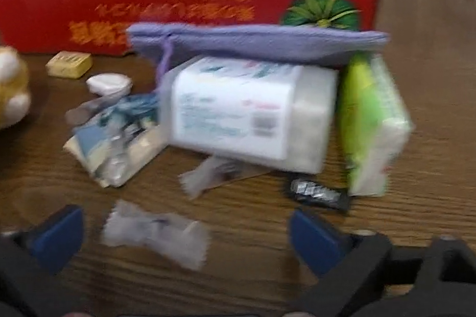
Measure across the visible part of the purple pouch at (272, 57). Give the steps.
True span ≈ 12.2 cm
Edge pixels: (139, 54), (350, 59)
Span in pixels = sqrt((350 - 139)^2 + (59 - 54)^2) = 211 px
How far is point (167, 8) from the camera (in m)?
0.266
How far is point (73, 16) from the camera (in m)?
0.289
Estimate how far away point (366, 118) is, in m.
0.162
